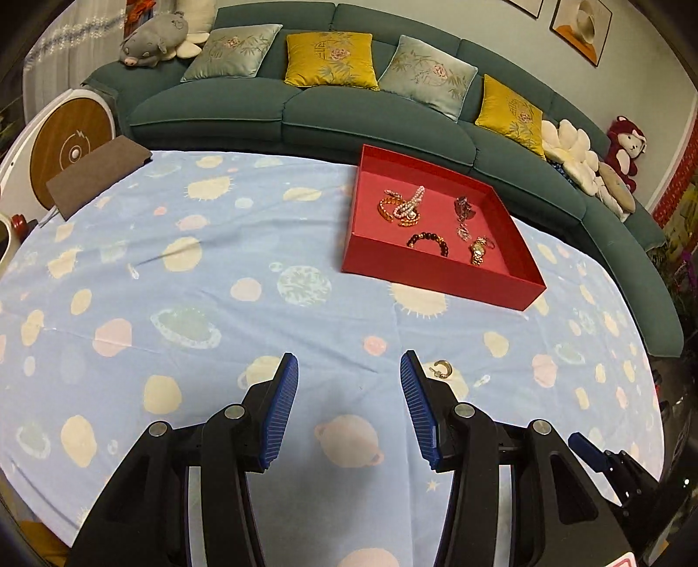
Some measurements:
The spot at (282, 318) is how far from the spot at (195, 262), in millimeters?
approx. 113 millimeters
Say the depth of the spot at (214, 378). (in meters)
approx. 0.180 meters
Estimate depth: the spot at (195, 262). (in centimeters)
approx. 24.1 centimeters
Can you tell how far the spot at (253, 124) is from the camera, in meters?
approx. 0.757 meters
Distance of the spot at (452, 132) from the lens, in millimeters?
approx. 837 millimeters
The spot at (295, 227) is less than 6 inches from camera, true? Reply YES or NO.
NO
